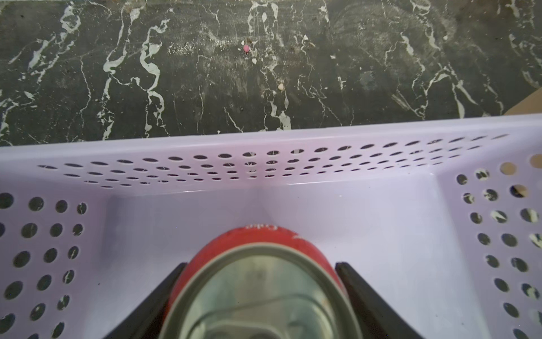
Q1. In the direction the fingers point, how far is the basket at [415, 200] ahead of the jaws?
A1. 3.2 inches

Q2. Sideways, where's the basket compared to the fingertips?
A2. 5.5 inches right

